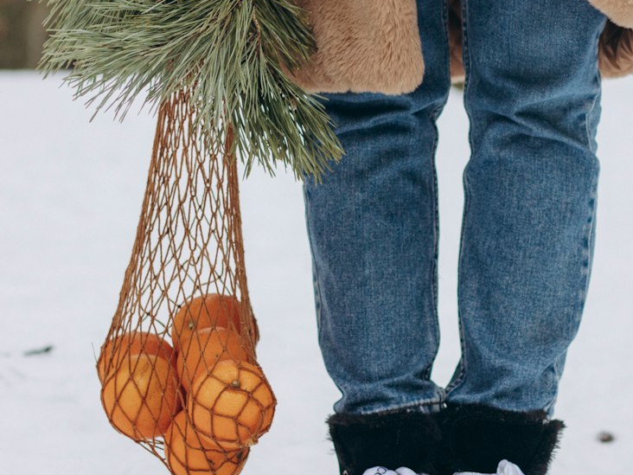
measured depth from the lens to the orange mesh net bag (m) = 1.55
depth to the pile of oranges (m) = 1.50
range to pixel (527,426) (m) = 1.59
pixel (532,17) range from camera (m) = 1.53
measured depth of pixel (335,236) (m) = 1.58
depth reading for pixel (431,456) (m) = 1.60
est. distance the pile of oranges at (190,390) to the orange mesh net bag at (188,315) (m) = 0.08
